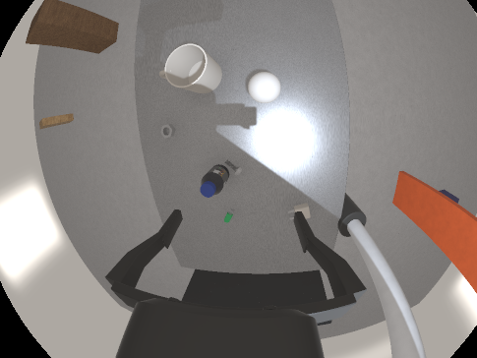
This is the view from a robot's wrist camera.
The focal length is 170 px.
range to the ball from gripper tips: 249 millimeters
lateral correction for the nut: left 205 millimeters
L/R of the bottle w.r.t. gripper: left
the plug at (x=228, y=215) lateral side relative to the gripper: left
